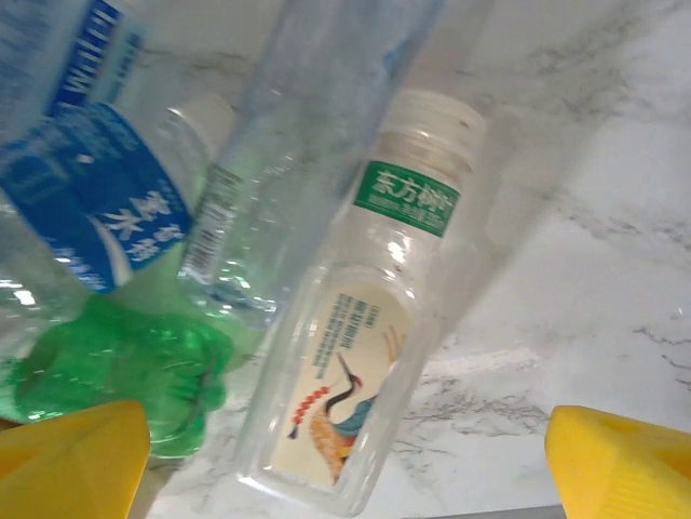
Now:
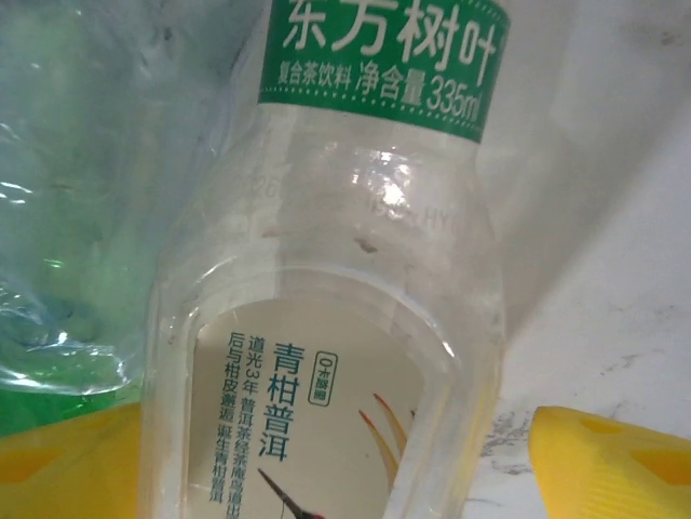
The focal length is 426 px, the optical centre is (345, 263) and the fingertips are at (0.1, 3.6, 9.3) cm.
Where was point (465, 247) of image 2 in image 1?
[432, 277]
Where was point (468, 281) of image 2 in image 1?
[431, 290]
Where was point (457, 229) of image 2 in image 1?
[429, 269]
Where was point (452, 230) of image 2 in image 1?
[427, 270]
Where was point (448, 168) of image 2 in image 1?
[427, 246]
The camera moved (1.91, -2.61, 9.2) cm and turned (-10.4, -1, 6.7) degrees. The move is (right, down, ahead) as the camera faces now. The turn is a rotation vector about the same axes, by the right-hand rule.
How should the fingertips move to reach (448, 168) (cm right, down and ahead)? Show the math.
Match in image 1: (427, 246)
Lens distortion: too large to triangulate
Estimated depth ≈ 9.7 cm
Right of the camera = (x - centre x) × depth / focal length = (448 - 345) × 9.7 / 426 = 2.3 cm
Down from the camera = (y - centre y) × depth / focal length = (168 - 263) × 9.7 / 426 = -2.2 cm
Offset = (right, down, depth) - fingertips = (2.3, -2.2, 9.7) - (0.1, 3.6, 9.3) = (2.2, -5.8, 0.4) cm
Between the fingers? no
